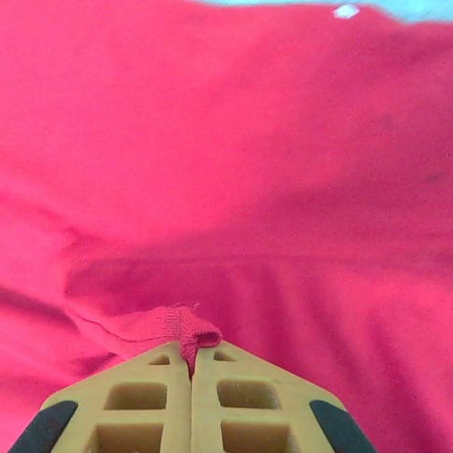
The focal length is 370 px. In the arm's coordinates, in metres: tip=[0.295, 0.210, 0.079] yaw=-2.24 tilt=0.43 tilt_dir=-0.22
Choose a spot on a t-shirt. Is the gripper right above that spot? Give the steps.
T-shirt: at (127, 176)
Spot straight below the gripper: (222, 297)
Offset right in the picture ≈ -0.041 m
Offset up in the picture ≈ 0.048 m
Picture right, in the arm's axes = (cos(yaw), sin(yaw)) = (cos(-2.24), sin(-2.24)) = (-0.620, -0.784)
Picture up, in the arm's axes = (-sin(yaw), cos(yaw)) = (0.784, -0.620)
Move = offset right * picture right + offset up * picture up = -0.041 * (-0.620, -0.784) + 0.048 * (0.784, -0.620) = (0.063, 0.002) m
Goal = tip + move = (0.295, 0.210) + (0.063, 0.002) = (0.358, 0.212) m
Length of the move = sqrt(0.063^2 + 0.002^2) = 0.063 m
Lined up (within 0.02 m)? 0.063 >= 0.02, so no
